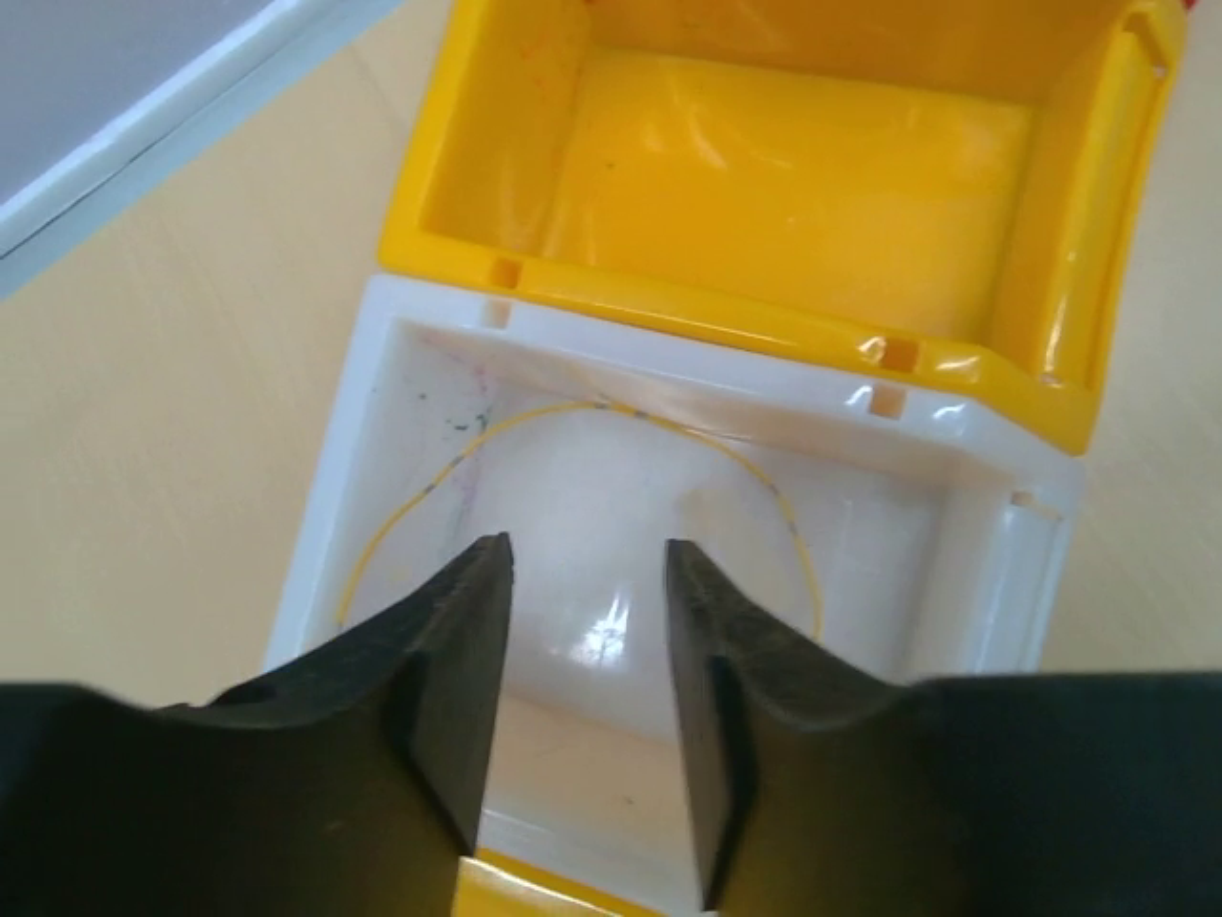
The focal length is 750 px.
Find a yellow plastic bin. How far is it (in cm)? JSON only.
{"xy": [863, 186], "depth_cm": 23.3}
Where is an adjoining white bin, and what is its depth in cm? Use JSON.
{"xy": [936, 511], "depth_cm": 22.0}
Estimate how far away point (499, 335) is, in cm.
17.5
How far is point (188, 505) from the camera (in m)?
0.274
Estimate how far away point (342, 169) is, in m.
0.272
